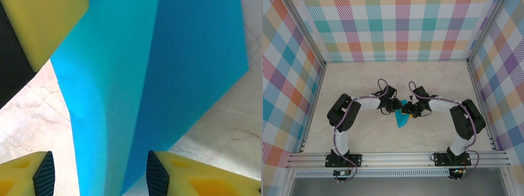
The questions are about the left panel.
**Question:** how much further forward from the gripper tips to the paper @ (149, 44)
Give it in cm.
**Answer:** about 1.8 cm

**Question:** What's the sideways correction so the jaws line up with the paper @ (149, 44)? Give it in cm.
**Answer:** right by 1.8 cm

